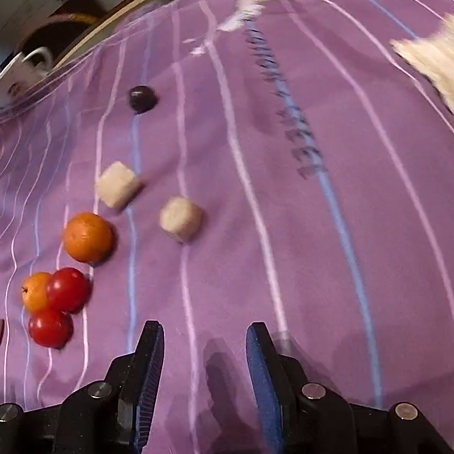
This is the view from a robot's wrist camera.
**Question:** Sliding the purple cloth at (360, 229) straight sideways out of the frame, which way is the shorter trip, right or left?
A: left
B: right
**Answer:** B

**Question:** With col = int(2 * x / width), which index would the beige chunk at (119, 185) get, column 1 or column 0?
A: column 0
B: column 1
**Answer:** A

